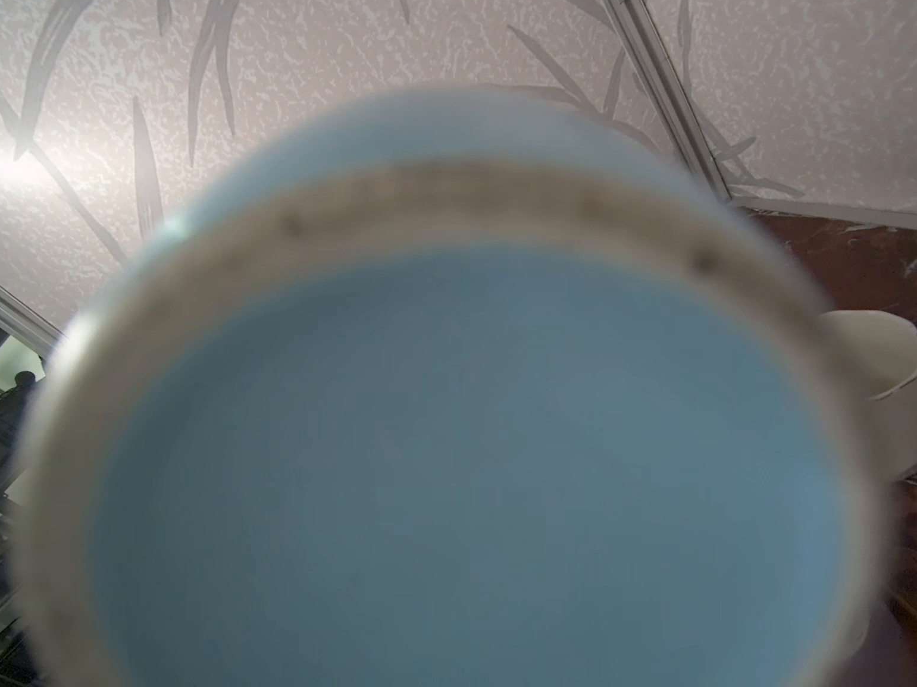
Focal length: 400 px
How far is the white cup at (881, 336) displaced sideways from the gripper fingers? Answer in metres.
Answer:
0.331 metres right
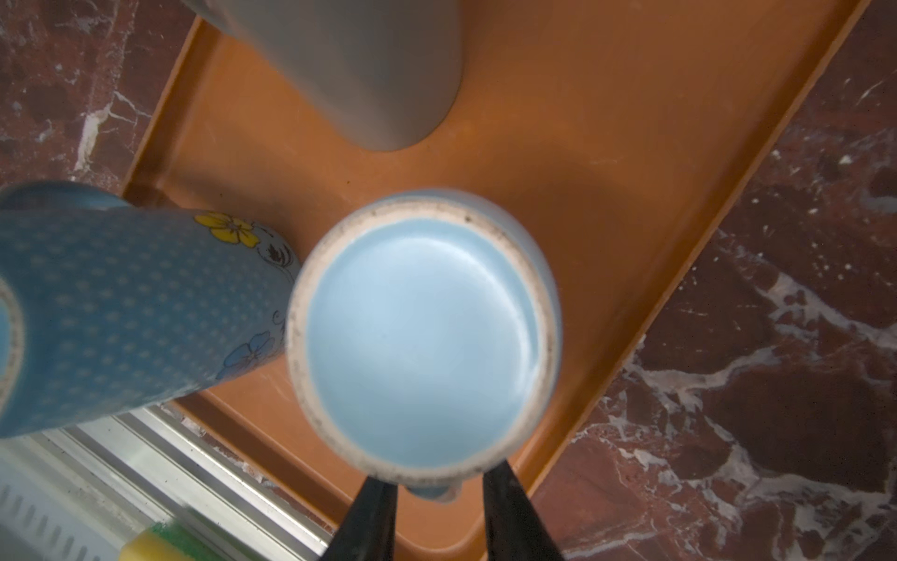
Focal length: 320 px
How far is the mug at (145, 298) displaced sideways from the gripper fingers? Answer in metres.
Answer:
0.091 metres left
